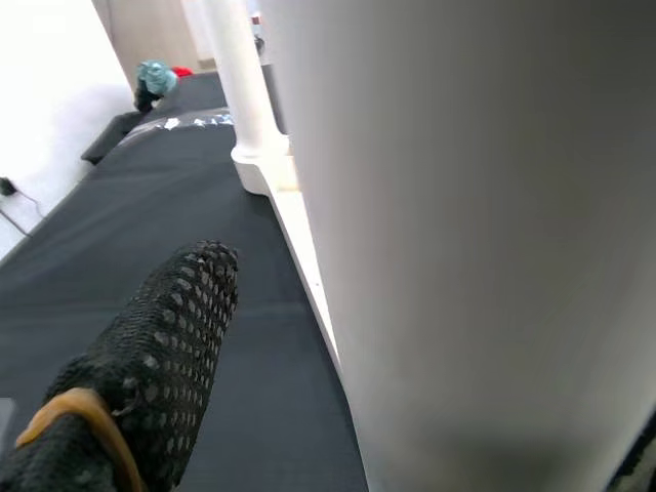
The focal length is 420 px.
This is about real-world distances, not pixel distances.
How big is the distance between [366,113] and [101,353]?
56 millimetres

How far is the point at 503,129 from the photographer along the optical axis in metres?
0.06

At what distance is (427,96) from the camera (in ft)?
0.21

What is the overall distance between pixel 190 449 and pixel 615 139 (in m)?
0.08

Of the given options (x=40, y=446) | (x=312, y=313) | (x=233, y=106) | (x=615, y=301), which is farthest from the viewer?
(x=233, y=106)

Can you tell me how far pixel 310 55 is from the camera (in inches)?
2.91

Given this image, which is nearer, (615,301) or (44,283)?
(615,301)

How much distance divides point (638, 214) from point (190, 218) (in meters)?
0.34

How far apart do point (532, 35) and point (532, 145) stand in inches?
0.62

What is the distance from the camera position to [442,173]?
70mm

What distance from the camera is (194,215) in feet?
1.19

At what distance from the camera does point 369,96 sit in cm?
6.7

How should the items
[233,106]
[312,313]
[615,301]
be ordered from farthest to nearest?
[233,106] > [312,313] > [615,301]

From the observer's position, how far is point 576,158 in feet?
0.21

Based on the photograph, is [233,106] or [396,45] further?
[233,106]

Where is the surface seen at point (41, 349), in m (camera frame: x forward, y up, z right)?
(0.264, -0.068, -0.185)

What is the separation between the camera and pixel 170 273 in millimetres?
76

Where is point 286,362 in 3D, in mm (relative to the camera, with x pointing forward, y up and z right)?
(218, -63, -23)

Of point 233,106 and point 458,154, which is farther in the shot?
point 233,106

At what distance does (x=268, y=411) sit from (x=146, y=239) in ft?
0.69

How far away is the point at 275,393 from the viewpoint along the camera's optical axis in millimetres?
204

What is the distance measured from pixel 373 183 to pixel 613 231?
0.133ft

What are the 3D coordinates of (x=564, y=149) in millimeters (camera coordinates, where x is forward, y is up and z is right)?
(63, 14, 36)
